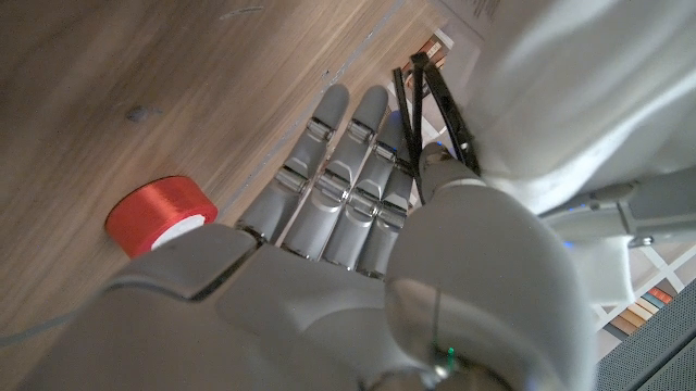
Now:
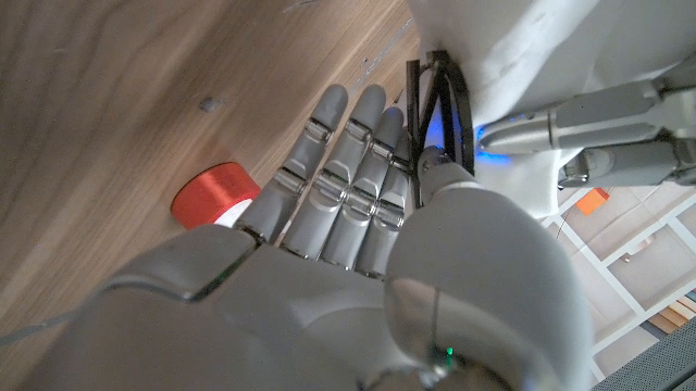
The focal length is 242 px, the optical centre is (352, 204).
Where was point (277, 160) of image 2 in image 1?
[238, 171]
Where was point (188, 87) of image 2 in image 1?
[108, 94]
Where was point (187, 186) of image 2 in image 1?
[124, 201]
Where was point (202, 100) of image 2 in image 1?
[129, 109]
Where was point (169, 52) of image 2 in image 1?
[75, 56]
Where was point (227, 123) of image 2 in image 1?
[167, 133]
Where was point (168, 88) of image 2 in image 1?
[80, 95]
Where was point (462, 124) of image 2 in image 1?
moved
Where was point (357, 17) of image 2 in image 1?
[310, 29]
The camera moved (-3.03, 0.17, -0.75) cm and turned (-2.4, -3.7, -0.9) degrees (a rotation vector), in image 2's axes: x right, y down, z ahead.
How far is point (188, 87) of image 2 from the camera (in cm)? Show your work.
In image 1: (108, 94)
Lens distortion: small, but non-square pixels can throw off triangulation
Estimated depth ≈ 17.0 cm
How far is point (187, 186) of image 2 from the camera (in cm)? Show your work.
In image 1: (124, 201)
Lens distortion: small
With the camera's turn undone = (124, 201) rotated by (2.4, 3.7, 0.9) degrees = (152, 188)
Shift in x = 152 - 187 = -35 px
Pixels from centre = 152 - 352 = -200 px
Depth = (focal length · move right - pixels from centre · move ahead) / shift = (242 · (-3.03) - (-200) · (-0.75)) / (-35) = (-733.26 - 150) / (-35) = -883.26 / (-35) = 25.2 cm
